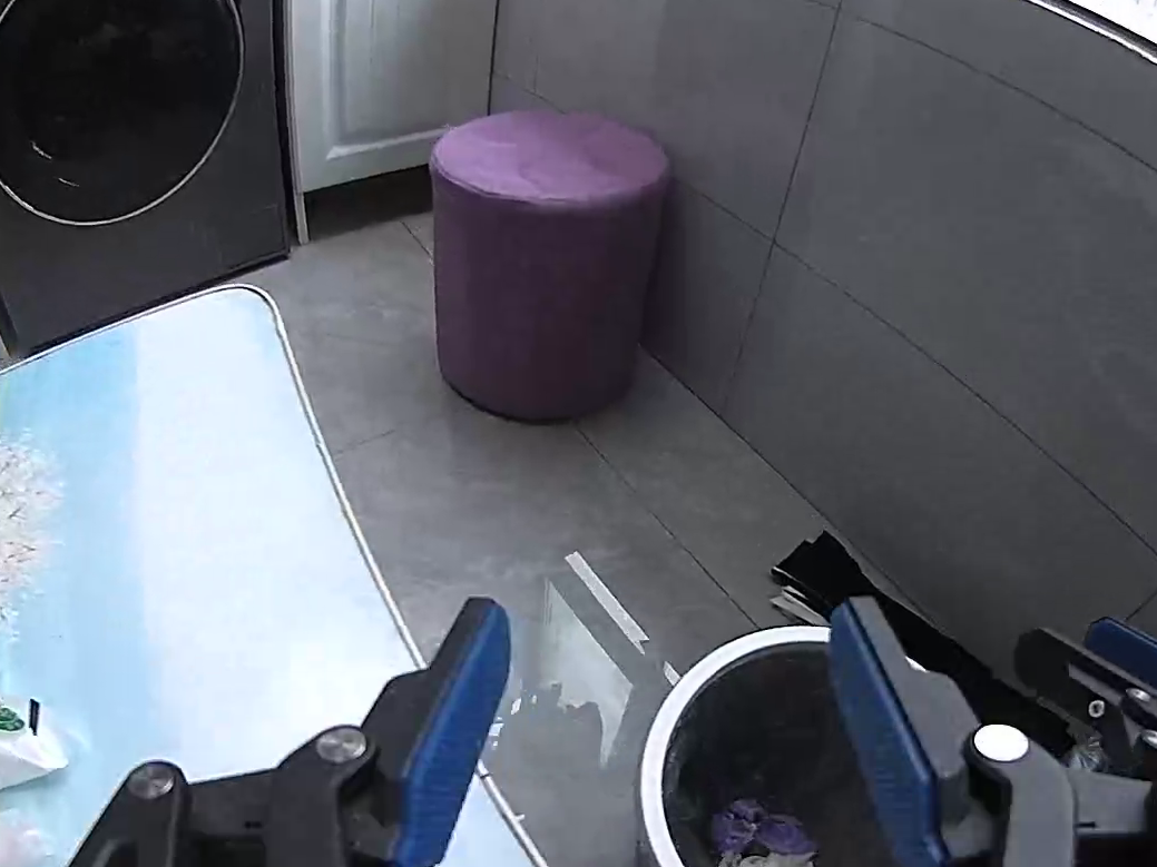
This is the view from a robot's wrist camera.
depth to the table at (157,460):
24.1 cm.
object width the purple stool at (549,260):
29.0 cm.
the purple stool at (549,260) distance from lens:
76.5 cm.
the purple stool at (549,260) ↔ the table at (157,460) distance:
57.2 cm.
